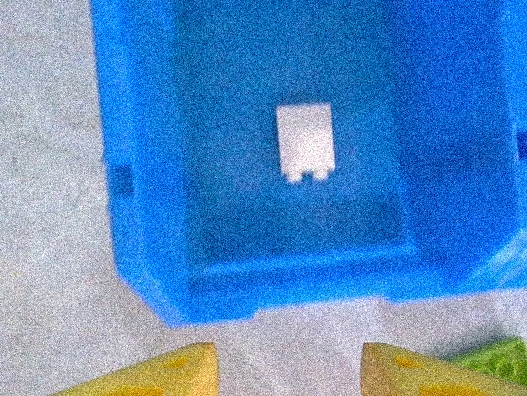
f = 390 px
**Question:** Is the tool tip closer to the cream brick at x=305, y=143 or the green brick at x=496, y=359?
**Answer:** The cream brick

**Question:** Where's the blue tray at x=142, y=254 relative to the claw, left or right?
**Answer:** Left

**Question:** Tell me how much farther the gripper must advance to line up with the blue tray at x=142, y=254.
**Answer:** Approximately 0.043 metres

